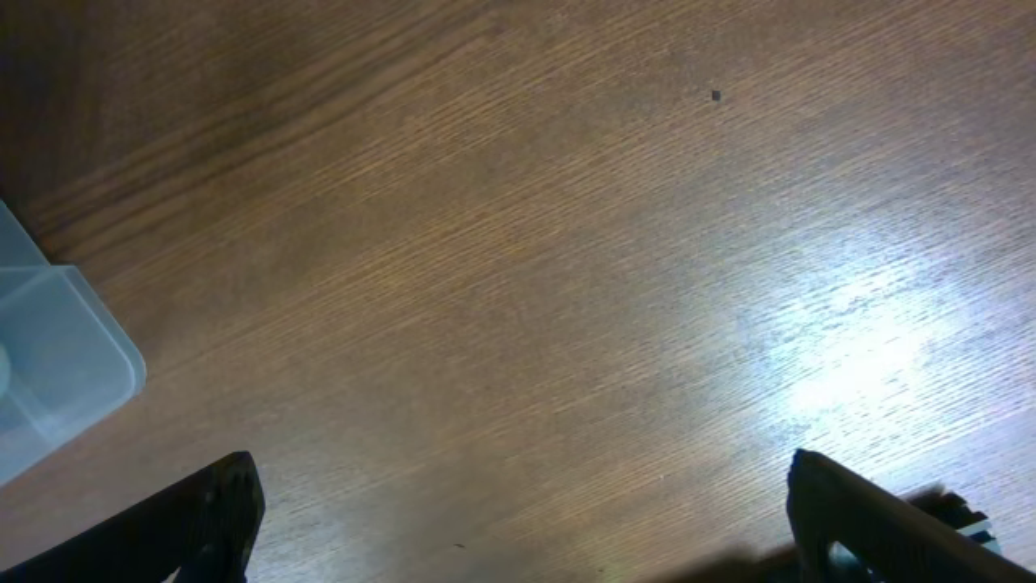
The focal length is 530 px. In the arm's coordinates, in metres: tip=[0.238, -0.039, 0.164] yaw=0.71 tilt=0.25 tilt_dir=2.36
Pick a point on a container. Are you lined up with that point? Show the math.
Container: pixel (70, 355)
Where the gripper would land: (522, 296)
Offset right in the picture ≈ -0.242 m
Offset up in the picture ≈ -0.035 m
Picture right, in the arm's axes = (cos(yaw), sin(yaw)) = (cos(0.71), sin(0.71)) = (0.758, 0.652)
Picture up, in the arm's axes = (-sin(yaw), cos(yaw)) = (-0.652, 0.758)
Move = offset right × picture right + offset up × picture up = -0.242 × (0.758, 0.652) + (-0.035) × (-0.652, 0.758) = (-0.161, -0.184) m
Target = tip + move = (0.238, -0.039) + (-0.161, -0.184) = (0.077, -0.223) m
Length of the move = √((-0.161)² + (-0.184)²) = 0.244 m
Lined up (within 0.02 m)? 0.244 ≥ 0.02, so no
